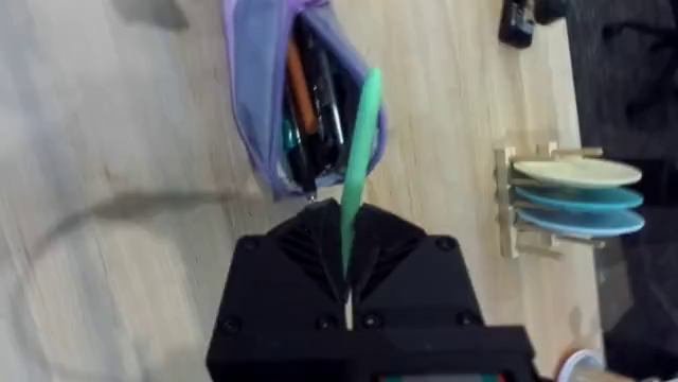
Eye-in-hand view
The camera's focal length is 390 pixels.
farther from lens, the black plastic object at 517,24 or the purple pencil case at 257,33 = black plastic object
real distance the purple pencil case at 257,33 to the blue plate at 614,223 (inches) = 14
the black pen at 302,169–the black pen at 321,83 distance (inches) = 3
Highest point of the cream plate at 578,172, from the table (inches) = 5
